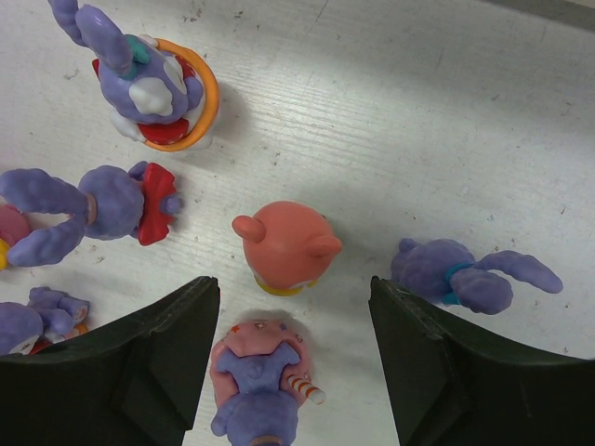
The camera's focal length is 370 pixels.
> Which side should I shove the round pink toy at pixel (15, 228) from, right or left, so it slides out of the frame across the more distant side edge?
left
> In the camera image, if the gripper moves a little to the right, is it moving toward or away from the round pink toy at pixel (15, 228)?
away from
